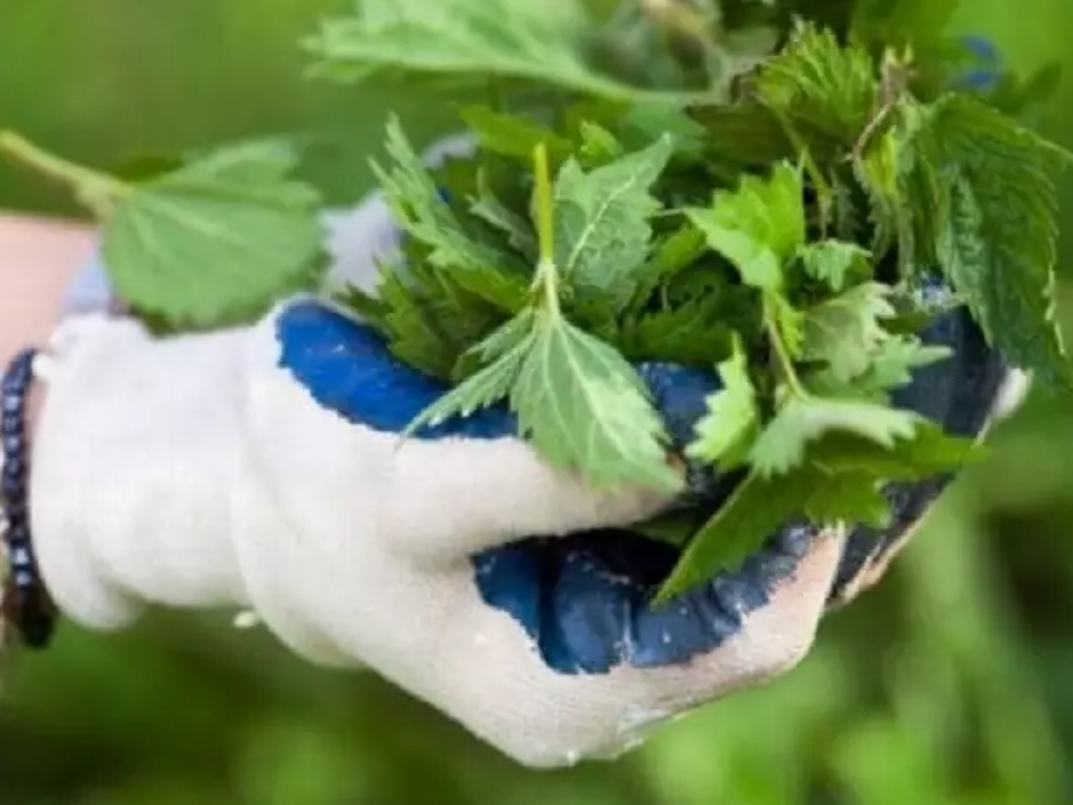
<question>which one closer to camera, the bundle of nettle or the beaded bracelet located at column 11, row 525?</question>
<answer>the bundle of nettle</answer>
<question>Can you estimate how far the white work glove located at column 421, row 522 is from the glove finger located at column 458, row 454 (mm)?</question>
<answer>20mm</answer>
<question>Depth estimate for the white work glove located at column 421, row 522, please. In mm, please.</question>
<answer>590mm</answer>
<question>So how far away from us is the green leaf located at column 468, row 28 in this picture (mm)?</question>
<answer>681mm</answer>
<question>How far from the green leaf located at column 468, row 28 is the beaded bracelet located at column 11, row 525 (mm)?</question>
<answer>160mm</answer>
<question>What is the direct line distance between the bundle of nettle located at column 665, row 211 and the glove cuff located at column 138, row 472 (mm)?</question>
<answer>142mm</answer>
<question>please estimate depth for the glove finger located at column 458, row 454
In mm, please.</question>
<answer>578mm</answer>
